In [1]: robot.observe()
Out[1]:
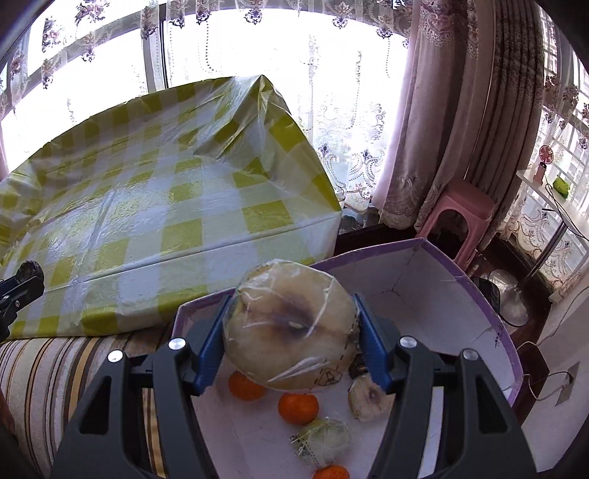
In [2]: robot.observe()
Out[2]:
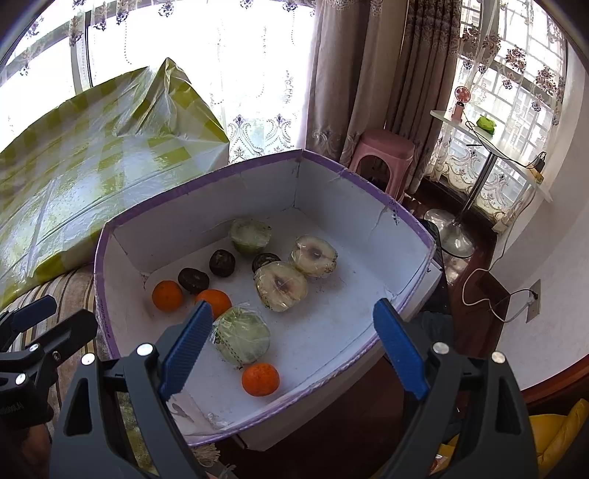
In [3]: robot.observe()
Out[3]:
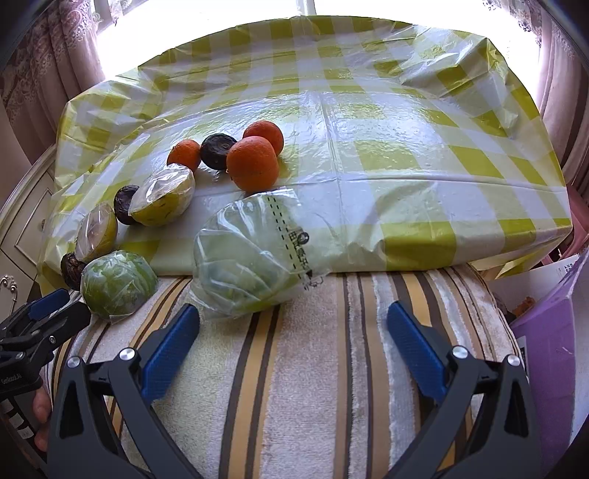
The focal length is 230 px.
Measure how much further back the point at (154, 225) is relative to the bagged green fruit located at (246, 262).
roughly 53 millimeters
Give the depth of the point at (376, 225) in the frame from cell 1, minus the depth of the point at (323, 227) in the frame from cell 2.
835 millimeters
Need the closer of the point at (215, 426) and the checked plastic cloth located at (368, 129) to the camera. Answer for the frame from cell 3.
the point at (215, 426)
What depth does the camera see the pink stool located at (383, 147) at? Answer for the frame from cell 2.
roughly 980 millimeters
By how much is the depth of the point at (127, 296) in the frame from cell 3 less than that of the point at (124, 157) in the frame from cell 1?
345 millimeters
